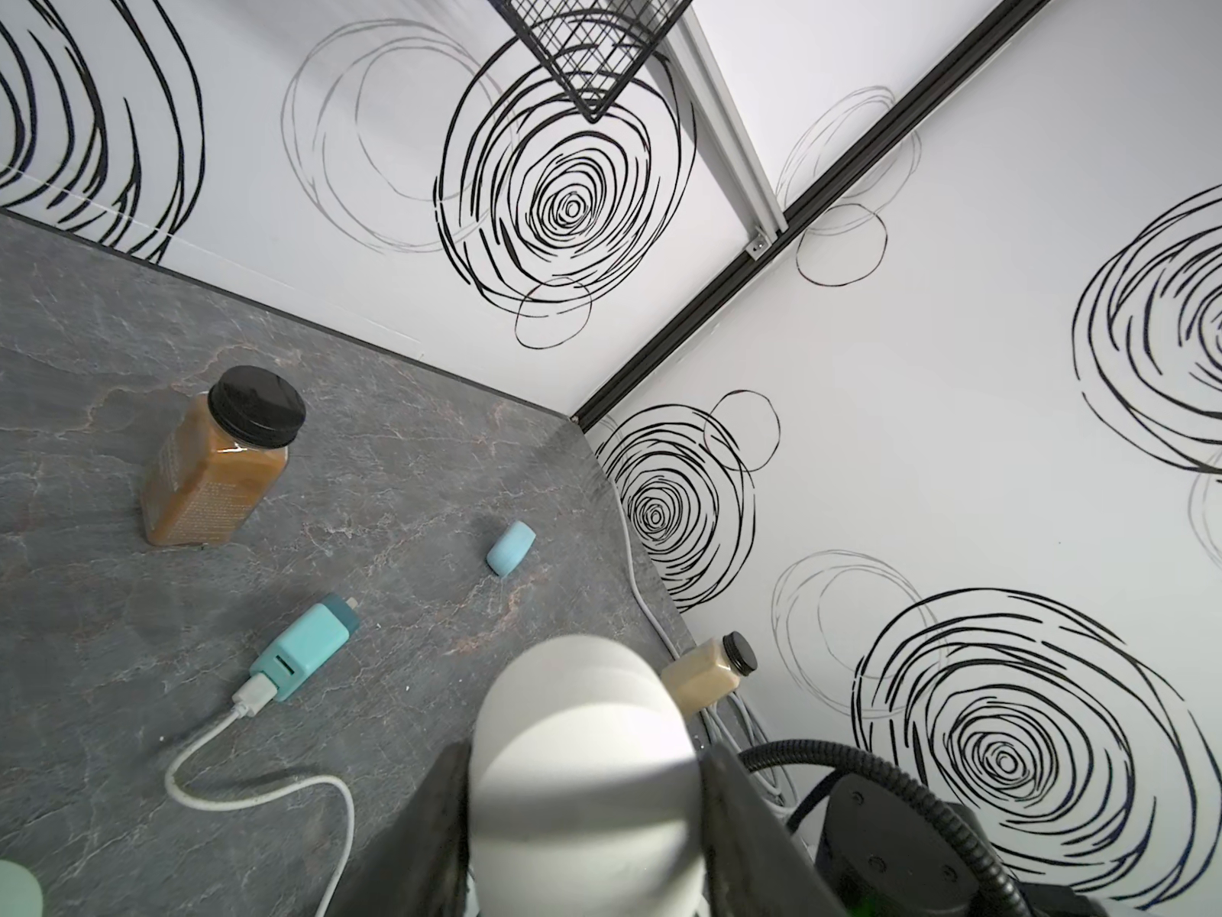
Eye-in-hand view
Suppose the image is rotated 180 degrees. Which of the brown spice jar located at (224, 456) or the plug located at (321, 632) would end up nearer the top edge?
the plug

In photo terms, if a rope tied to the plug is pulled leftwards, does the plug move away from the centre or toward the centre?
away from the centre

